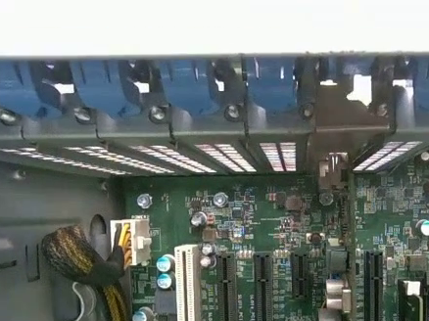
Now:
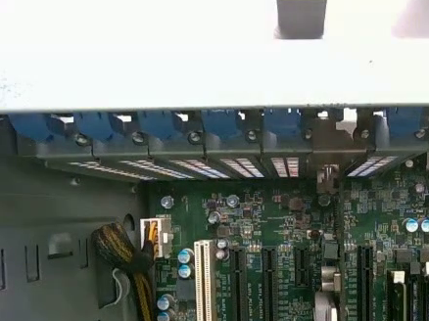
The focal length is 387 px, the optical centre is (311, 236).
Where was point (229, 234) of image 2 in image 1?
[216, 238]
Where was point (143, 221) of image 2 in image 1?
[114, 223]
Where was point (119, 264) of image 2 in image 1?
[75, 276]
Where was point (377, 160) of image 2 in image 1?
[394, 148]
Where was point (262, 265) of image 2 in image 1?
[254, 274]
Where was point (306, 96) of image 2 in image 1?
[303, 38]
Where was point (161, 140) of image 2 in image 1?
[111, 117]
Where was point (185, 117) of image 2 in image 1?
[145, 88]
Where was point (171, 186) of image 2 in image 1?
[150, 182]
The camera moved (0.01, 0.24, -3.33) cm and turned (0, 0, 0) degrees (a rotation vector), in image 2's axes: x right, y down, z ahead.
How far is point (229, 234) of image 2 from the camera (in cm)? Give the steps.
In image 1: (216, 238)
Lens distortion: small
Corrected for the turn = (216, 238) rotated by (0, 0, 0) degrees = (216, 238)
Disparity in x = 216 - 229 = -13 px
Pixels from centre = 216 - 311 = -95 px
Depth = (focal length × move right - pixels from centre × move ahead) / disparity = (387 × 0.01 - (-95) × (-3.33)) / (-13) = (3.87 - 316.35) / (-13) = -312.48 / (-13) = 24.0 cm
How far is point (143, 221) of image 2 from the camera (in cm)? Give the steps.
In image 1: (114, 223)
Lens distortion: small
Corrected for the turn = (114, 223) rotated by (0, 0, 0) degrees = (114, 223)
Disparity in x = 114 - 143 = -29 px
Pixels from centre = 114 - 311 = -197 px
Depth = (focal length × move right - pixels from centre × move ahead) / disparity = (387 × 0.01 - (-197) × (-3.33)) / (-29) = (3.87 - 656.01) / (-29) = -652.14 / (-29) = 22.5 cm
